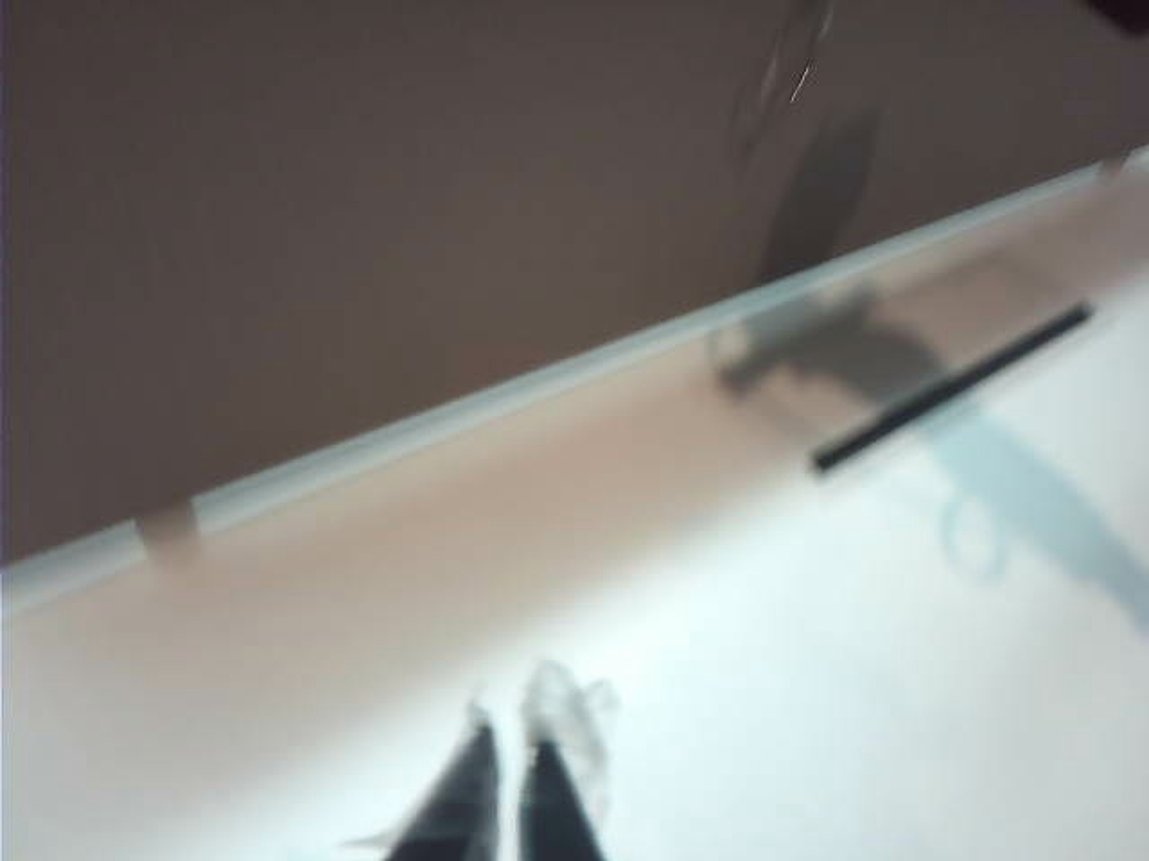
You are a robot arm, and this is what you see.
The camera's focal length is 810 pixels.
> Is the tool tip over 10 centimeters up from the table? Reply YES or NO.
YES.
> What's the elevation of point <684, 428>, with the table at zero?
Around 0 centimeters.
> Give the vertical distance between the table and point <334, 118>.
Around 19 centimeters.
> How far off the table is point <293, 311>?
Around 12 centimeters.
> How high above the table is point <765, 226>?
Around 8 centimeters.
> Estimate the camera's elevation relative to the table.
Around 33 centimeters.
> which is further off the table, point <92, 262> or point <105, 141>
Point <105, 141>.
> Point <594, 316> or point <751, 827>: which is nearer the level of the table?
Point <751, 827>.
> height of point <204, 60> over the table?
Around 22 centimeters.
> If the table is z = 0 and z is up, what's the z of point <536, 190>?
Around 15 centimeters.
